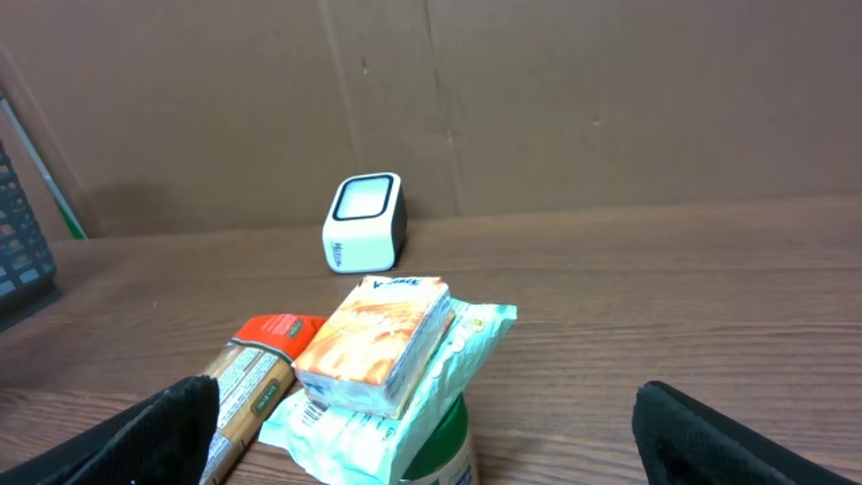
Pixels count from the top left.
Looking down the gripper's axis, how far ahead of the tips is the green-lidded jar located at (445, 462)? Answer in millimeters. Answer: 78
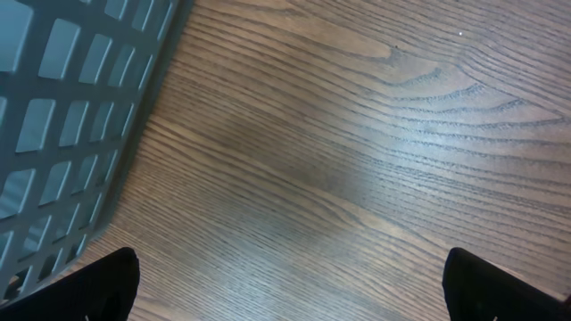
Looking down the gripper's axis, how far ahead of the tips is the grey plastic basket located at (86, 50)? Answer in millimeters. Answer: 81
